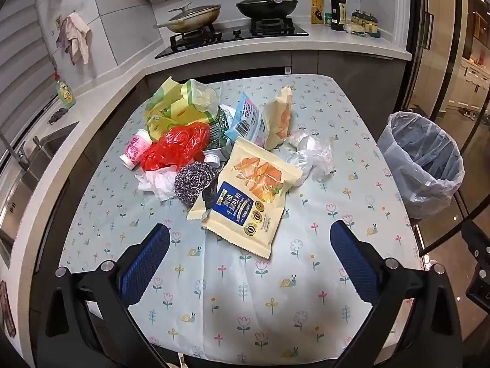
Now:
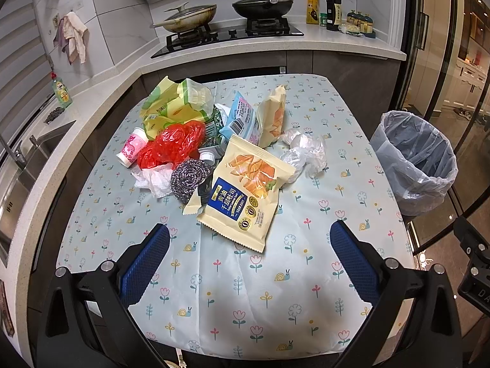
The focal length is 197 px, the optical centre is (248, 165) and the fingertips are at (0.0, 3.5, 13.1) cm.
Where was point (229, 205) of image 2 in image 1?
[234, 210]
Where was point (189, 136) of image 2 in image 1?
[194, 137]
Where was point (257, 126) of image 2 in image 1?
[263, 128]
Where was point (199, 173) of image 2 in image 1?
[204, 176]
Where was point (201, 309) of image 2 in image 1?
[205, 315]
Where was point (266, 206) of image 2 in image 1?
[273, 211]
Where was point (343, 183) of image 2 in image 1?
[350, 187]
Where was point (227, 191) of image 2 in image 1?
[233, 195]
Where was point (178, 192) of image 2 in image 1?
[182, 196]
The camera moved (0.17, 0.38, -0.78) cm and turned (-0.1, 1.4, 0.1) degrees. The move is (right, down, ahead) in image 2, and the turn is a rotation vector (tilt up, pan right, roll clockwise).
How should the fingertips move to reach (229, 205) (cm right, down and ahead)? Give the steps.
Match in image 1: (234, 210)
Lens distortion: small
With the camera's turn undone = (234, 210) rotated by (0.1, -1.4, -0.1) degrees = (229, 210)
Shift in y = 210 - 205 = 5 px, too small to triangulate
Depth ≈ 23.8 cm
Right of the camera ≈ -2.3 cm
Down from the camera ≈ 5.0 cm
Offset = (right, down, depth) - fingertips = (-2.3, 5.0, 23.8) - (0.0, 3.5, 13.1) = (-2.3, 1.5, 10.7) cm
Is that point where the fingertips would close? no
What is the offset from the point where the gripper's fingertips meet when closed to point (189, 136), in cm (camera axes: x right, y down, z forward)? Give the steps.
Match in image 1: (194, 137)
Lens distortion: small
With the camera's turn undone = (194, 137) rotated by (0.1, -1.4, -0.1) degrees = (189, 137)
Shift in y = 137 - 136 = 1 px, too small to triangulate
Depth ≈ 32.3 cm
Right of the camera ≈ -10.0 cm
Down from the camera ≈ -5.0 cm
Offset = (right, down, depth) - fingertips = (-10.0, -5.0, 32.3) - (0.0, 3.5, 13.1) = (-10.0, -8.5, 19.2) cm
Is that point where the fingertips would close? no
